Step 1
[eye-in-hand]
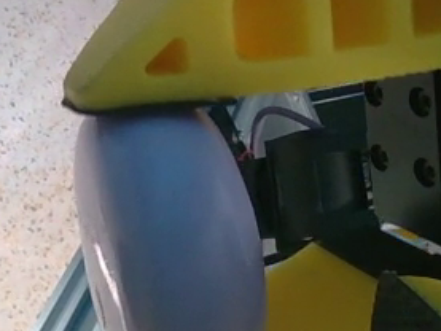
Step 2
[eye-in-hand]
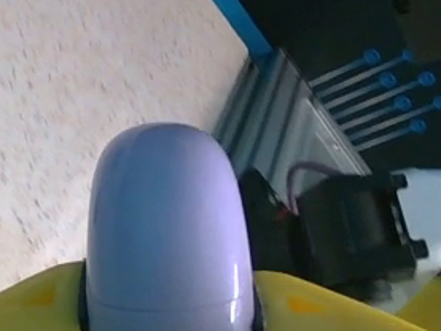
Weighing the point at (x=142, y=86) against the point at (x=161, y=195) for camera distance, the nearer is the point at (x=161, y=195).
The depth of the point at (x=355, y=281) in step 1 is 13.4 cm.
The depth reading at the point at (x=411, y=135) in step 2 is 77.6 cm.
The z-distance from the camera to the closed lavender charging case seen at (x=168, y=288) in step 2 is 7.3 cm.
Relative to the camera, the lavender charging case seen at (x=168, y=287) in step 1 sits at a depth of 7.9 cm.
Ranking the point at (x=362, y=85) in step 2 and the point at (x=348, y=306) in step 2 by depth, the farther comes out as the point at (x=362, y=85) in step 2.
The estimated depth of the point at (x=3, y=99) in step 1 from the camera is 34.3 cm.
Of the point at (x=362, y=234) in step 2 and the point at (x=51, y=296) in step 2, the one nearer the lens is the point at (x=51, y=296) in step 2.
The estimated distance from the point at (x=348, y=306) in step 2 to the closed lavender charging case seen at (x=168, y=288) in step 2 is 2.5 cm.
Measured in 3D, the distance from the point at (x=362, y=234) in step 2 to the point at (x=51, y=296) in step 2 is 37.1 cm.
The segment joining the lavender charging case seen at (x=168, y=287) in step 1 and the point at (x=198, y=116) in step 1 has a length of 2.4 cm.
